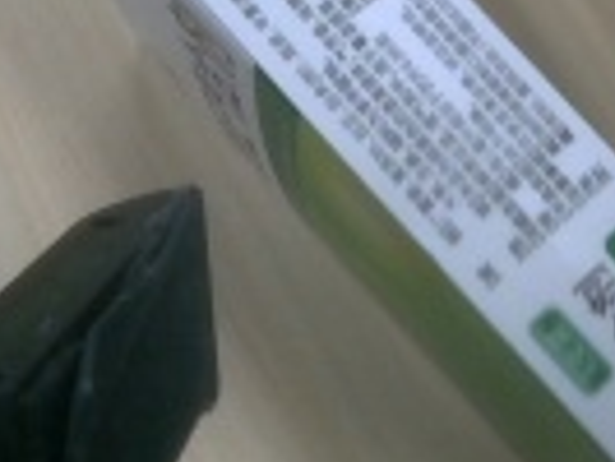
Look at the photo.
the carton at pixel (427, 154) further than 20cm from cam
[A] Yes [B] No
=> B
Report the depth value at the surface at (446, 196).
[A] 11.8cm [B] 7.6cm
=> A
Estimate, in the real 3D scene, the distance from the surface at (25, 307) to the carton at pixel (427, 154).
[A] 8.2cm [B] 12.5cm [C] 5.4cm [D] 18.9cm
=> C
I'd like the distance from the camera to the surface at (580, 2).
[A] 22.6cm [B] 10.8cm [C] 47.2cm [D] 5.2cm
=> A
